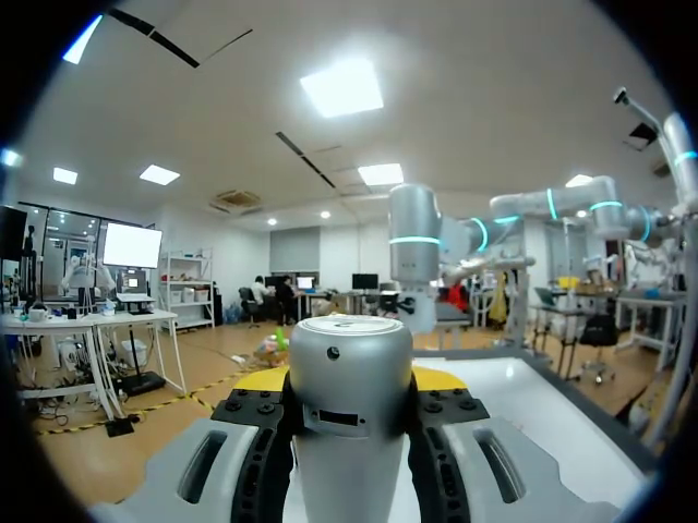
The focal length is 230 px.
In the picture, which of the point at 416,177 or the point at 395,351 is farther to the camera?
the point at 416,177

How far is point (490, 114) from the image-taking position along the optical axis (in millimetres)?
1667

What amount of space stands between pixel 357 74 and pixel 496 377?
78.95 inches

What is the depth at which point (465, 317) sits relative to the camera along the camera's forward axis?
1559mm

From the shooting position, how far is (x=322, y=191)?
12.905ft

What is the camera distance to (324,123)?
81.29 inches

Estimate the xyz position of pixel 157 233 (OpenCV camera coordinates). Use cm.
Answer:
(-182.9, -33.3, 155.2)

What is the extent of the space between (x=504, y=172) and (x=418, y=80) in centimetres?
228.0

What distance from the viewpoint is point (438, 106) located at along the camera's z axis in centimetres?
171.5

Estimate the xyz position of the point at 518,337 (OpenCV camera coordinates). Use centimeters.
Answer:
(166.0, 68.7, 183.5)

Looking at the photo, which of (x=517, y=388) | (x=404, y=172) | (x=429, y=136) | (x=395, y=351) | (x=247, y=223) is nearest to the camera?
(x=395, y=351)

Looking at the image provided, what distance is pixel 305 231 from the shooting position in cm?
582.5

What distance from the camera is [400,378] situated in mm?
78

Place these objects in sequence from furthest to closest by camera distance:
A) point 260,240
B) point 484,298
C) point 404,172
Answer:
1. point 260,240
2. point 484,298
3. point 404,172

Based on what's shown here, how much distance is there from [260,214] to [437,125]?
3.974 m

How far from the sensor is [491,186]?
3370 mm

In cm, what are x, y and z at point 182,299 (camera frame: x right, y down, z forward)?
(-335.7, 58.1, 359.1)

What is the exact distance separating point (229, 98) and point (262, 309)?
4573 mm

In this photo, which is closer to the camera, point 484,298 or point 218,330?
point 218,330

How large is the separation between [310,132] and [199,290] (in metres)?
3.882

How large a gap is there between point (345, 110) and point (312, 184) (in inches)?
77.34

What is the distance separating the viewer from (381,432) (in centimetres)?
7.1
